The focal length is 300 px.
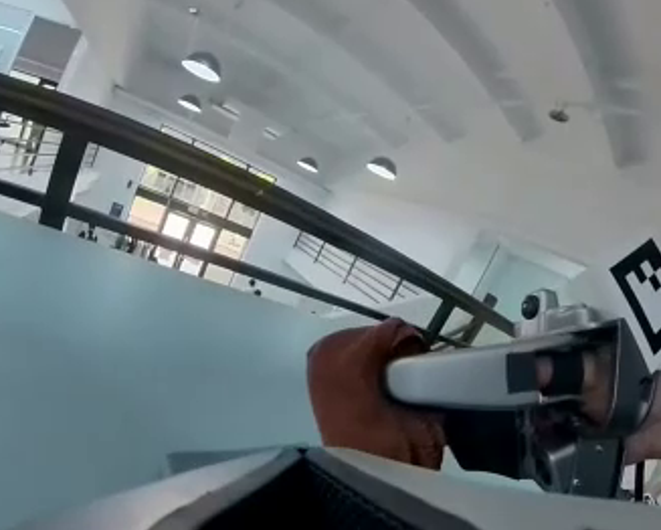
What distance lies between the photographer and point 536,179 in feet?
14.390

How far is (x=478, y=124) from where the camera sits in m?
4.587

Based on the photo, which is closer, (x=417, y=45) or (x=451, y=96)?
(x=417, y=45)

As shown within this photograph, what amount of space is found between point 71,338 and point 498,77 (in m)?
4.843

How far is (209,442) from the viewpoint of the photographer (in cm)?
22.9

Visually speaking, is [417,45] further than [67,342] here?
Yes

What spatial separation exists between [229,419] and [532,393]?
0.865 feet

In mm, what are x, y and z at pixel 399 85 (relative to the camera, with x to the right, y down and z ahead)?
(1118, -2839, 4544)

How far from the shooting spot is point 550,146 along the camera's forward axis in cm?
416.2

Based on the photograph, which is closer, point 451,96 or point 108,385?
point 108,385

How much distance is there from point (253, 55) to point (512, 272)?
6254 millimetres

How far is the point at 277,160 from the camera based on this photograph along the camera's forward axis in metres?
7.092

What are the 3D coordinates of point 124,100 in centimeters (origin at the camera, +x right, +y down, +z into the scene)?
(-425.9, -364.7, 531.2)

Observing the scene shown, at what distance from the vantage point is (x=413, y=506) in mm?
60

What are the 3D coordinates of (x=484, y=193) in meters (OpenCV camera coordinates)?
(2.616, -1.247, 4.988)

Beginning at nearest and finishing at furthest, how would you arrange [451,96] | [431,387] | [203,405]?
[431,387], [203,405], [451,96]

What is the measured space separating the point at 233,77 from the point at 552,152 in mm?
5764

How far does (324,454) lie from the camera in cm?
9.4

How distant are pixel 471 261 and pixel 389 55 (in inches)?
157.61

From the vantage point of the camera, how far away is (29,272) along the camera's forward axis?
0.990 feet

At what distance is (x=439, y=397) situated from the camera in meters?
0.139

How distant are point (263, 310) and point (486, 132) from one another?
5.393 meters

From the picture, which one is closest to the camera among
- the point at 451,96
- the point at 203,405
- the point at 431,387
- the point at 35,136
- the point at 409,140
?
the point at 431,387
